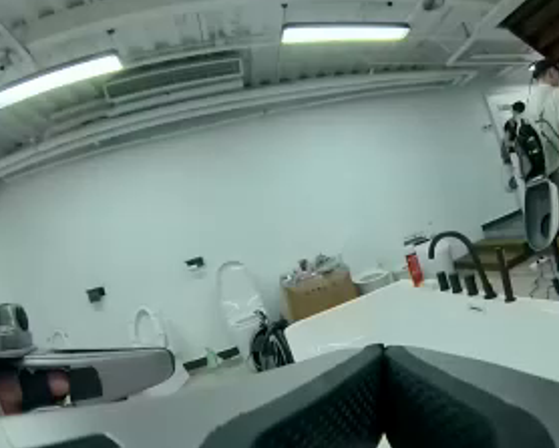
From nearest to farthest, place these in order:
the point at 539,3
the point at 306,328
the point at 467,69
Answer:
the point at 306,328 → the point at 539,3 → the point at 467,69

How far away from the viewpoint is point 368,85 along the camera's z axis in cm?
400.0

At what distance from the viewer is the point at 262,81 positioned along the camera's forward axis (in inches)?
170.51

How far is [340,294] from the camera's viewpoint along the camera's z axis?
3236mm

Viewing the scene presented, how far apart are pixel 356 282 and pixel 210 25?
3.337 m

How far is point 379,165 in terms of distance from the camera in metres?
4.431

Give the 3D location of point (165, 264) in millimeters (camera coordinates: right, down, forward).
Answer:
(-1497, 534, 4181)

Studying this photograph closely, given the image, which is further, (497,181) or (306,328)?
(497,181)

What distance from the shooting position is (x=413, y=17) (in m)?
3.039

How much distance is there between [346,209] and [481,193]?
2558 mm

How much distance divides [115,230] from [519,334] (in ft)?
14.798

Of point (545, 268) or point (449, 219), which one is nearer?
point (545, 268)

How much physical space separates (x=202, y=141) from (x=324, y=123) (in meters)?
1.778

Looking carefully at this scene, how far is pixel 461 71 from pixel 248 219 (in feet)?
13.691

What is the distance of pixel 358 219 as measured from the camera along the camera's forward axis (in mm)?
4352

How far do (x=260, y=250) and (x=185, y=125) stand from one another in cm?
197.7

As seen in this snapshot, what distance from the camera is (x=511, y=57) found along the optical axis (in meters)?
3.831

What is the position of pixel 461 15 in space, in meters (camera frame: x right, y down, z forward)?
(2.389, -2.969, 3.160)

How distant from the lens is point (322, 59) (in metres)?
3.986

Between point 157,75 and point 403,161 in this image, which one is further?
point 403,161

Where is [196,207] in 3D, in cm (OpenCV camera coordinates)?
(-111.6, -20.0, 424.0)

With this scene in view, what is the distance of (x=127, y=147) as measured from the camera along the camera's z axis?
4245 mm

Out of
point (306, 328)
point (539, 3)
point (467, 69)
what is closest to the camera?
point (306, 328)
